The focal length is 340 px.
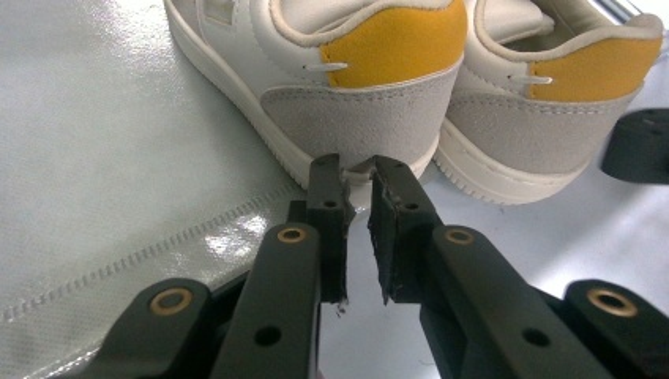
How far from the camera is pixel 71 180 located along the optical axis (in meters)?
0.126

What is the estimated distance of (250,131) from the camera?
0.495 feet

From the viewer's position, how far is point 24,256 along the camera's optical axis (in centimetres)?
11.2

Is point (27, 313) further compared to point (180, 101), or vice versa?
point (180, 101)

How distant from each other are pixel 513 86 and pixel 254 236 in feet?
0.348

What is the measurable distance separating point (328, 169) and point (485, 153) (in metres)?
0.077

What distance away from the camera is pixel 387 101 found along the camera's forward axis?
92 mm

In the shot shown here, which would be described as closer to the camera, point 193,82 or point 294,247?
point 294,247

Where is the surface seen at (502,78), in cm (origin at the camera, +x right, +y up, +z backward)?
(5.8, 3.9, -11.8)

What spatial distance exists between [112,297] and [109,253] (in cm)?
1.6

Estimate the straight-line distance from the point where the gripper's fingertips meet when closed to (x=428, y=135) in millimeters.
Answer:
28

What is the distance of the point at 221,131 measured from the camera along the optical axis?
0.486ft

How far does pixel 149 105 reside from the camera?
5.82 inches

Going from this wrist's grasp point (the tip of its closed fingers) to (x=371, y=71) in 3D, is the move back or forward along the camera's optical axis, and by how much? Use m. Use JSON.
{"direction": "back", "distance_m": 0.018}

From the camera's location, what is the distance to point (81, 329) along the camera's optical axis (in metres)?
0.104

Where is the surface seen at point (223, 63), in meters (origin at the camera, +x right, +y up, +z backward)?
(-0.039, 0.044, -0.120)

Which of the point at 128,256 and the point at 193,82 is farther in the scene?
the point at 193,82

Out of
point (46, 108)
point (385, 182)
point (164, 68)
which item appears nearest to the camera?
point (385, 182)

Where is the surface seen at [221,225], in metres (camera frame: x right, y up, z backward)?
(-0.042, -0.013, -0.129)

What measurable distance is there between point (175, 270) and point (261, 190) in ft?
0.140

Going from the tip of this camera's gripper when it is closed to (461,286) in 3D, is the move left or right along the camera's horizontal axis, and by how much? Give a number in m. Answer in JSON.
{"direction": "right", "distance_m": 0.017}

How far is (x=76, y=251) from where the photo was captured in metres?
0.115

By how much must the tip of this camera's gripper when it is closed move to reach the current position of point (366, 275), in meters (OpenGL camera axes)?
(0.007, -0.036, -0.018)

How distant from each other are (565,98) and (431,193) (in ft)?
0.202

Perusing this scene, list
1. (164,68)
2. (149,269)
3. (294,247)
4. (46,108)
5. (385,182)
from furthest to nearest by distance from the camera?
(164,68) → (46,108) → (149,269) → (385,182) → (294,247)

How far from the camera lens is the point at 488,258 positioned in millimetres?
66

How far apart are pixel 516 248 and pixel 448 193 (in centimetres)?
3.7
